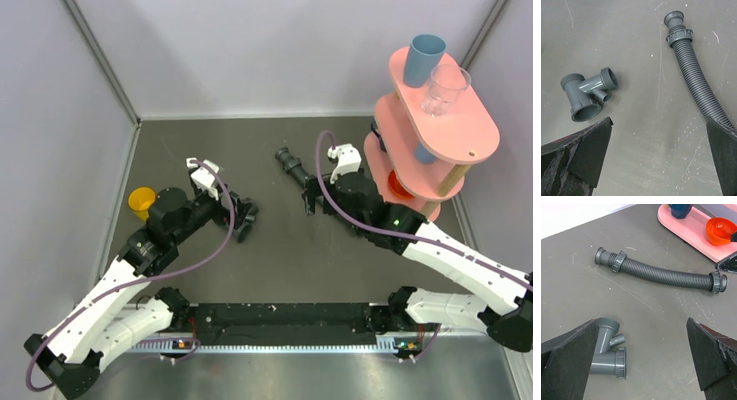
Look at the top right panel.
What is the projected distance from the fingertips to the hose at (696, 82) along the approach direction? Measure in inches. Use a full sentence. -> Projected onto the approach axis, the distance from the fingertips to the hose at (696, 82) comes to 7.3 inches.
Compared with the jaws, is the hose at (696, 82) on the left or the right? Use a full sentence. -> To bring the tool in line with the hose at (696, 82), nudge it right.
